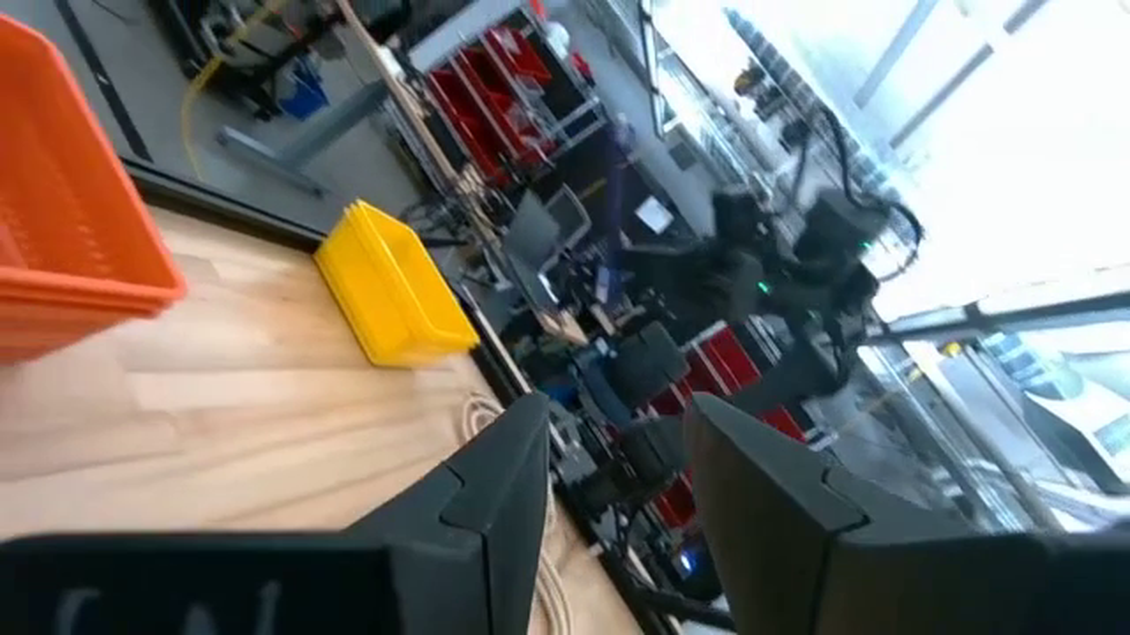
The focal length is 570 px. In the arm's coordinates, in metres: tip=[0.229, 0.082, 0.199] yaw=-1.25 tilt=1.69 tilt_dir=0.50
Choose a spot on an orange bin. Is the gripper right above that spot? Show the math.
Orange bin: pixel (115, 290)
Spot straight below the gripper: below the image
Offset right in the image: about -0.115 m
Offset up in the image: about 0.107 m
Image right, in the arm's axes = (cos(yaw), sin(yaw)) = (cos(-1.25), sin(-1.25)) = (0.315, -0.949)
Image up, in the arm's axes = (-sin(yaw), cos(yaw)) = (0.949, 0.315)
Move = offset right * image right + offset up * image up = -0.115 * (0.315, -0.949) + 0.107 * (0.949, 0.315) = (0.065, 0.143) m
New position = tip + move = (0.229, 0.082) + (0.065, 0.143) = (0.294, 0.225) m
Distance to move = sqrt(0.065^2 + 0.143^2) = 0.157 m
Lined up (within 0.02 m)? 0.157 >= 0.02, so no
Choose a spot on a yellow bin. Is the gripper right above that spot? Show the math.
Yellow bin: pixel (410, 323)
Spot straight below the gripper: below the image
Offset right in the image: about -0.056 m
Offset up in the image: about 0.393 m
Image right, in the arm's axes = (cos(yaw), sin(yaw)) = (cos(-1.25), sin(-1.25)) = (0.315, -0.949)
Image up, in the arm's axes = (-sin(yaw), cos(yaw)) = (0.949, 0.315)
Move = offset right * image right + offset up * image up = -0.056 * (0.315, -0.949) + 0.393 * (0.949, 0.315) = (0.355, 0.177) m
New position = tip + move = (0.229, 0.082) + (0.355, 0.177) = (0.584, 0.259) m
Distance to move = sqrt(0.355^2 + 0.177^2) = 0.397 m
Lined up (within 0.02 m)? 0.397 >= 0.02, so no
